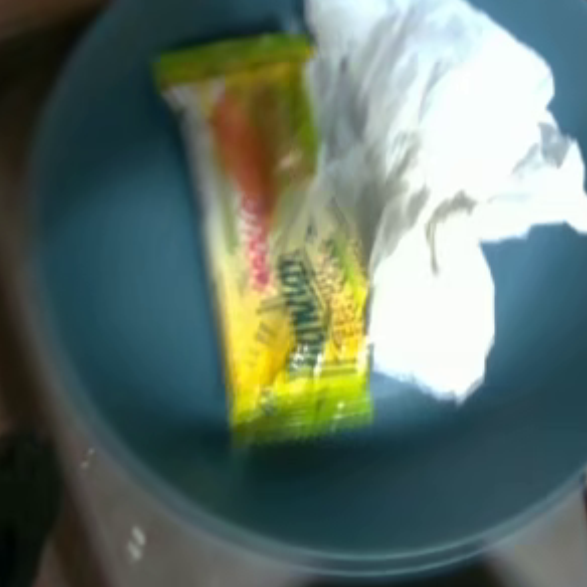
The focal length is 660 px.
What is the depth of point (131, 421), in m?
0.190
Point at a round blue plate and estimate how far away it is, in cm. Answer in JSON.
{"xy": [113, 332], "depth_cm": 20.4}
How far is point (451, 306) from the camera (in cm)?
21.7
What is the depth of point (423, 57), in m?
0.216
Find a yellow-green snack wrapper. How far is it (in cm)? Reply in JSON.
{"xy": [274, 252], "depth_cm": 21.5}
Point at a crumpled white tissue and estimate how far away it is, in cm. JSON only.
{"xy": [445, 171], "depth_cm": 21.4}
